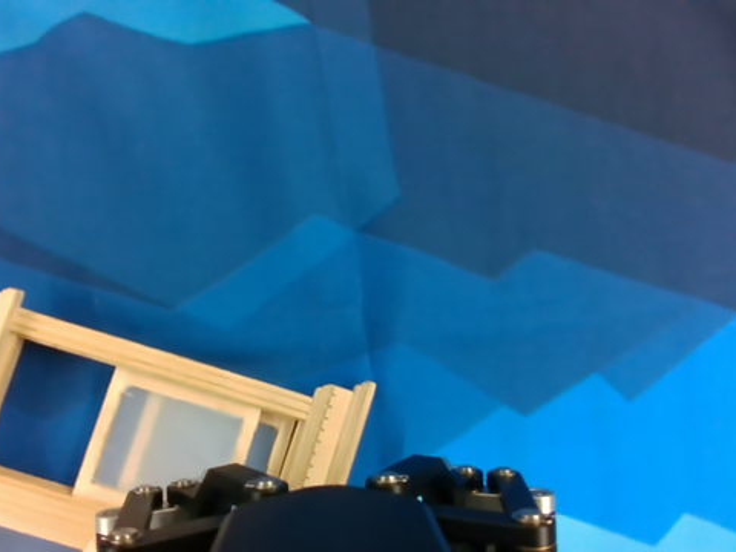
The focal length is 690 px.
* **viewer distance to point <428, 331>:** 295 millimetres.
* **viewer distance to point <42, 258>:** 276 millimetres.
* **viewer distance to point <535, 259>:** 304 millimetres.
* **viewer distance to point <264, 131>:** 293 millimetres.
